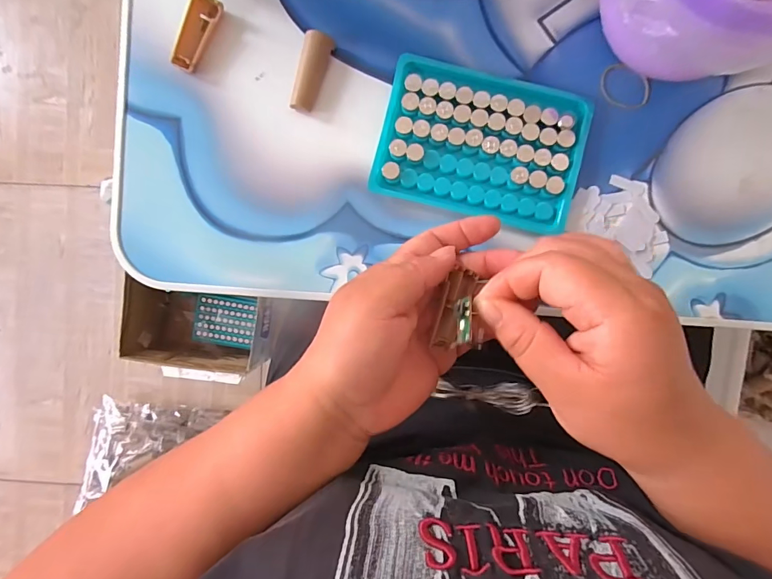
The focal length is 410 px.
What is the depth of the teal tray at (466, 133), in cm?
27.6
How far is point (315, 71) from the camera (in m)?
0.27
